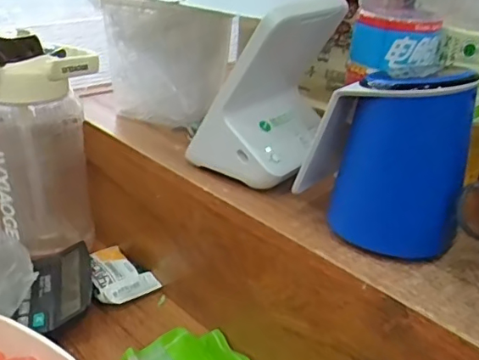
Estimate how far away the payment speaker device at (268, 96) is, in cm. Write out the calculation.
Edge pixels: (333, 0), (240, 182)
Real size ~ 17.8 cm
Size in pixels = sqrt((333 - 240)**2 + (182 - 0)**2) = 204 px
Focal length ~ 540 px
Distance from the camera = focal length * real size / size in pixels = 540 * 17.8 / 204 = 47.1 cm
